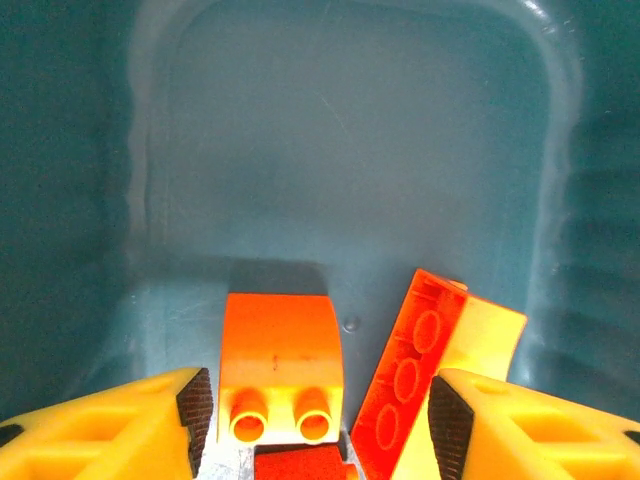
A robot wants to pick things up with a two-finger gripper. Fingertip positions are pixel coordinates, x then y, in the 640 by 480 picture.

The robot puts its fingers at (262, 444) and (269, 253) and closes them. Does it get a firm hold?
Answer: Yes

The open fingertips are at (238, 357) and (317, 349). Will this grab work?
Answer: No

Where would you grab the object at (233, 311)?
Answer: [[183, 354], [367, 346]]

